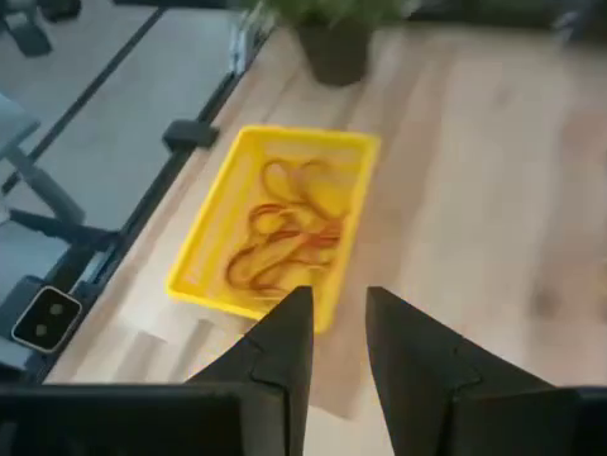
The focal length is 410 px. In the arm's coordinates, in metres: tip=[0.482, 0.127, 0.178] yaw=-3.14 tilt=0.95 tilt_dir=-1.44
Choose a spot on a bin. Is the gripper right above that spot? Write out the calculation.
Bin: pixel (273, 222)
Spot straight below the gripper: (366, 416)
Error right in the image ≈ -0.066 m
Error up in the image ≈ 0.150 m
Image right, in the arm's axes = (cos(yaw), sin(yaw)) = (cos(-3.14), sin(-3.14)) = (-1.000, -0.002)
Image up, in the arm's axes = (-sin(yaw), cos(yaw)) = (0.002, -1.000)
Move = error right × image right + error up × image up = -0.066 × (-1.000, -0.002) + 0.150 × (0.002, -1.000) = (0.066, -0.150) m
Target = tip + move = (0.482, 0.127) + (0.066, -0.150) = (0.548, -0.023) m
Length of the move = √(0.066² + (-0.150)²) = 0.164 m
Lined up (within 0.02 m)? 0.164 ≥ 0.02, so no
